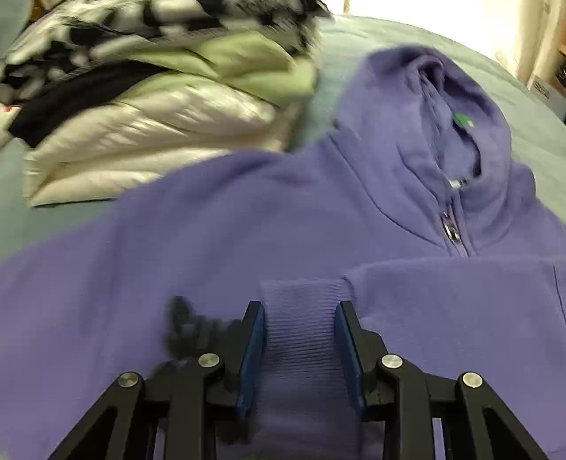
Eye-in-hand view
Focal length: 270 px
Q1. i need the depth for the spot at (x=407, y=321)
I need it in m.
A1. From where the picture was taken, the spot at (x=407, y=321) is about 0.126 metres away.

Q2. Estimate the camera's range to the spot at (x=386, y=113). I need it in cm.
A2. The depth of the spot at (x=386, y=113) is 22.9 centimetres.

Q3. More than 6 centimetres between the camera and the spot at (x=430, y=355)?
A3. Yep.

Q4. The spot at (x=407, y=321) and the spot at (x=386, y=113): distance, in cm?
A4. The spot at (x=407, y=321) and the spot at (x=386, y=113) are 19.3 centimetres apart.

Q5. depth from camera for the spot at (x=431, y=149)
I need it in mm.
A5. In camera coordinates, the spot at (x=431, y=149) has a depth of 207 millimetres.

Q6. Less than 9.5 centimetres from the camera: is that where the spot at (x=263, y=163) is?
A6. Nope.

